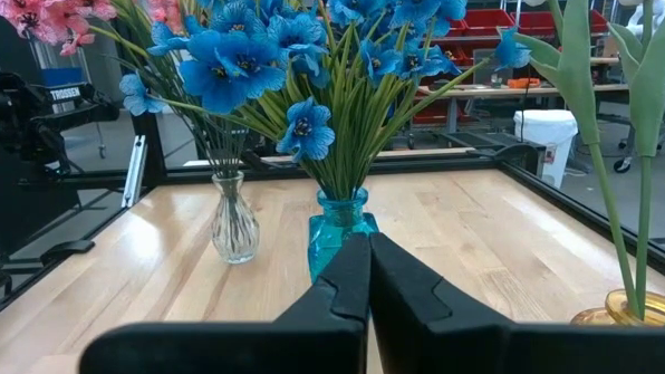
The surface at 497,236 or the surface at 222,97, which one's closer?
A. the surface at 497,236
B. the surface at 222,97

B. the surface at 222,97

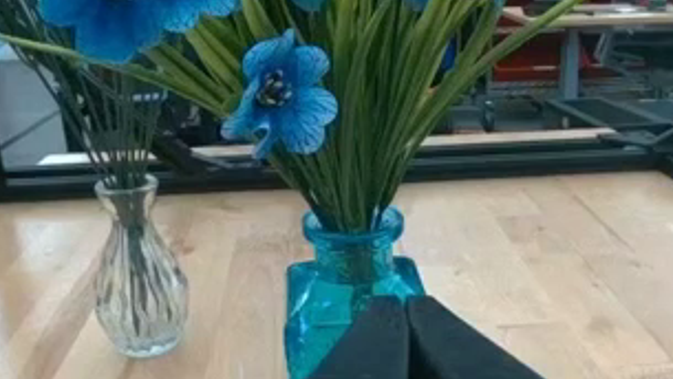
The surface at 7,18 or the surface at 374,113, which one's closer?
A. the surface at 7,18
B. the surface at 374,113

B. the surface at 374,113

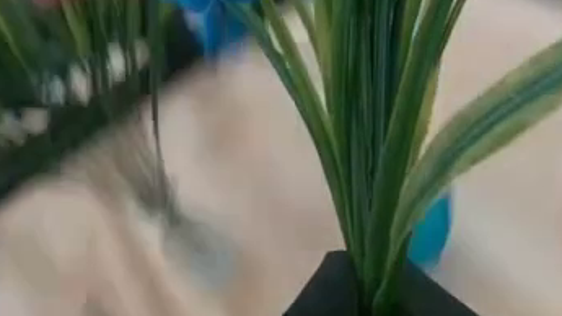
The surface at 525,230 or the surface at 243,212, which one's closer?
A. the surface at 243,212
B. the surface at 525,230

B. the surface at 525,230

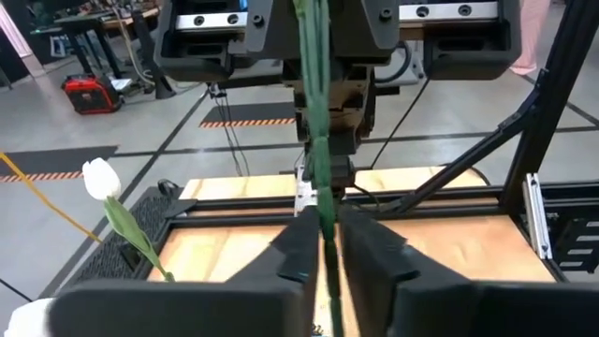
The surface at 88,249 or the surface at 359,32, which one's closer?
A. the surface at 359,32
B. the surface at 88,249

A. the surface at 359,32

